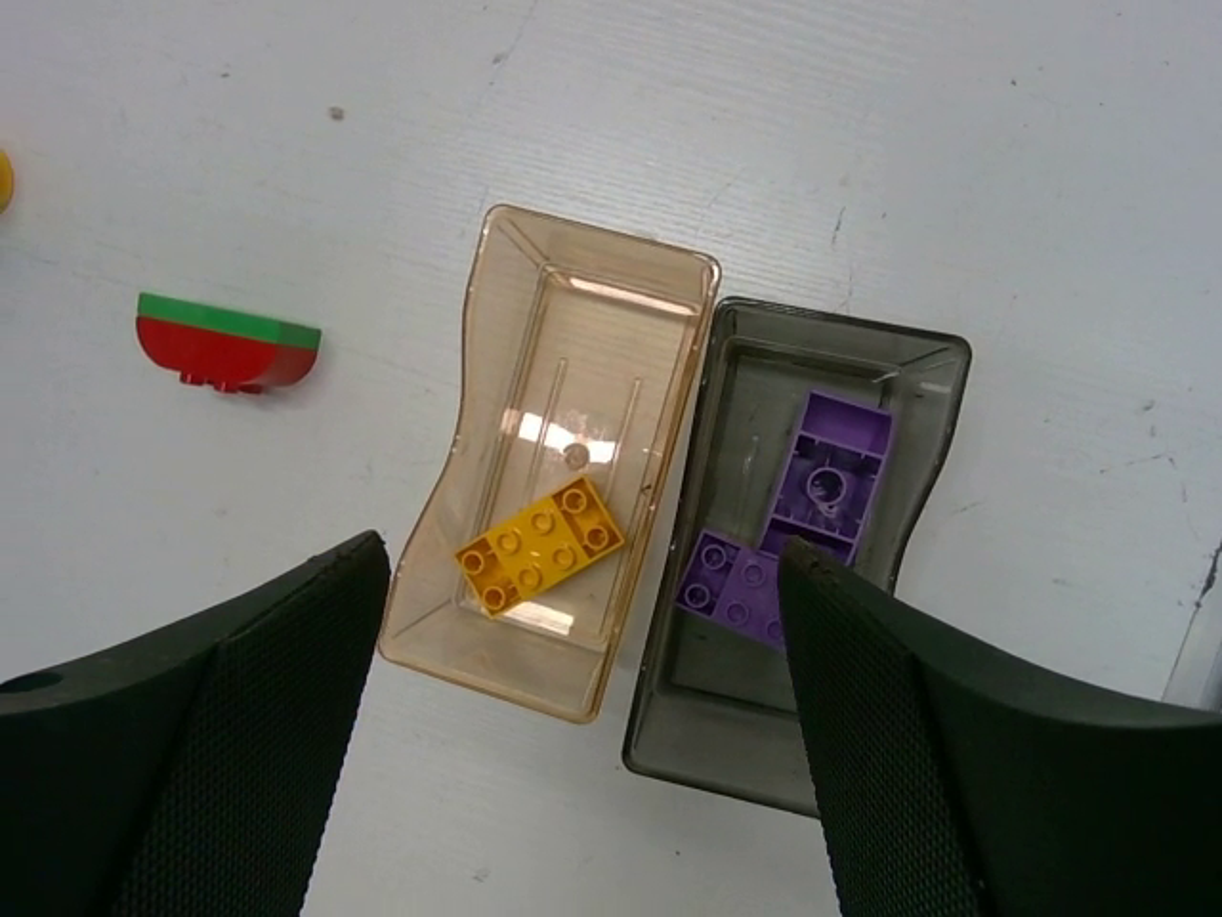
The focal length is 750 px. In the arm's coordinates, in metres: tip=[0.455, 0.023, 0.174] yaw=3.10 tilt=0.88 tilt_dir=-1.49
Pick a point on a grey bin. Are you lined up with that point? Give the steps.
Grey bin: pixel (917, 383)
Going straight down, the gripper lands at: (649, 505)
Error right in the image ≈ 0.098 m
Error up in the image ≈ 0.047 m
Image right, in the arm's axes = (cos(yaw), sin(yaw)) = (cos(3.10), sin(3.10)) = (-0.999, 0.042)
Image up, in the arm's axes = (-sin(yaw), cos(yaw)) = (-0.042, -0.999)
Move = error right × image right + error up × image up = 0.098 × (-0.999, 0.042) + 0.047 × (-0.042, -0.999) = (-0.100, -0.043) m
New position = tip + move = (0.455, 0.023) + (-0.100, -0.043) = (0.355, -0.020) m
Distance to move = √((-0.100)² + (-0.043)²) = 0.109 m
Lined up (within 0.02 m)? 0.109 ≥ 0.02, so no
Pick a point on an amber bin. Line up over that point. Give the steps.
Amber bin: pixel (573, 287)
Going straight down, the gripper lands at: (649, 505)
Error right in the image ≈ -0.033 m
Error up in the image ≈ 0.089 m
Image right, in the arm's axes = (cos(yaw), sin(yaw)) = (cos(3.10), sin(3.10)) = (-0.999, 0.042)
Image up, in the arm's axes = (-sin(yaw), cos(yaw)) = (-0.042, -0.999)
Move = error right × image right + error up × image up = -0.033 × (-0.999, 0.042) + 0.089 × (-0.042, -0.999) = (0.029, -0.090) m
New position = tip + move = (0.455, 0.023) + (0.029, -0.090) = (0.484, -0.067) m
Distance to move = √(0.029² + (-0.090)²) = 0.095 m
Lined up already (within 0.02 m)? 0.095 ≥ 0.02, so no
